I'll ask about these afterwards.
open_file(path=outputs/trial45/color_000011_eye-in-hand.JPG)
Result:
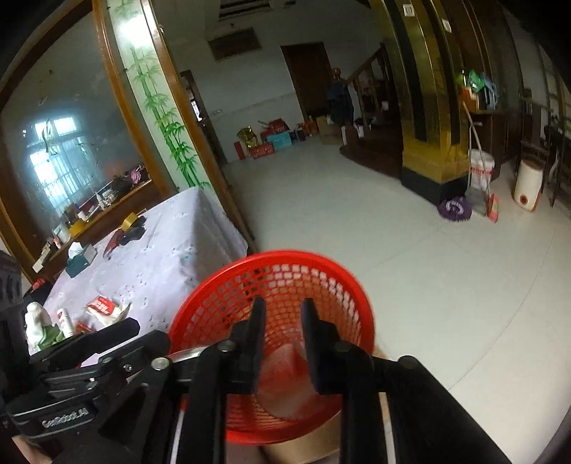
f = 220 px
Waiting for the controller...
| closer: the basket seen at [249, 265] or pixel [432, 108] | basket seen at [249, 265] |
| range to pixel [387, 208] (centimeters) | 158.7 |
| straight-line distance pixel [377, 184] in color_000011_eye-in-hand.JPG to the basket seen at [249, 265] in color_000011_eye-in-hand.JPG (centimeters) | 200.0 |
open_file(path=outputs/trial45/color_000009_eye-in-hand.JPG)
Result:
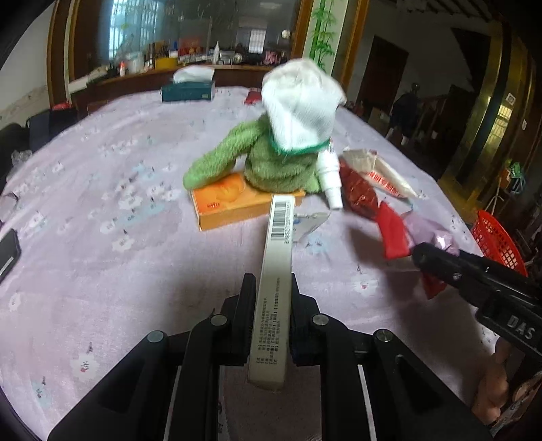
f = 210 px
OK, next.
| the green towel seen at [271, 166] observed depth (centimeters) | 14.4 |
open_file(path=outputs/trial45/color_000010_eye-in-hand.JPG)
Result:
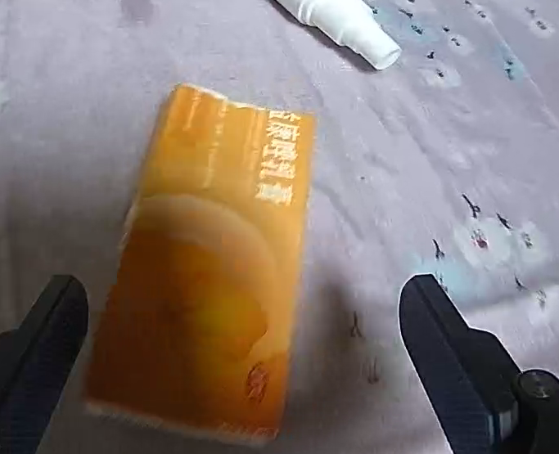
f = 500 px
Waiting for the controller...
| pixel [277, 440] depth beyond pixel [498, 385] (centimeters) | 5.3 |
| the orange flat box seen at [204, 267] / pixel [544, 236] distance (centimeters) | 14.2 |
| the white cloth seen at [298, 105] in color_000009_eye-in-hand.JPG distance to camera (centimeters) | 11.9 |
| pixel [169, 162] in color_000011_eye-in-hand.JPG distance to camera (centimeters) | 97.9 |
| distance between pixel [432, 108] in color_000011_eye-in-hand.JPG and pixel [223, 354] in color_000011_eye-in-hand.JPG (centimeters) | 172.2 |
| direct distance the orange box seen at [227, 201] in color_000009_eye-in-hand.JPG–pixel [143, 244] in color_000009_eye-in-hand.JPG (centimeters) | 8.1 |
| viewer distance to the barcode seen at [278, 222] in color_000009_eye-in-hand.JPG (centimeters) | 10.9 |
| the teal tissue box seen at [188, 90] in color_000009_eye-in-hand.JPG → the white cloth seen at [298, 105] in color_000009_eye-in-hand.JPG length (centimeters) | 49.2 |
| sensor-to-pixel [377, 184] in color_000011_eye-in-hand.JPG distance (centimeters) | 191.0 |
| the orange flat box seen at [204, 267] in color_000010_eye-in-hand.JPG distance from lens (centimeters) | 12.8 |
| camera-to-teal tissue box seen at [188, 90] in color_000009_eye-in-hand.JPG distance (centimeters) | 44.4 |
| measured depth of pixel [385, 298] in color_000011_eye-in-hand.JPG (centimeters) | 103.7 |
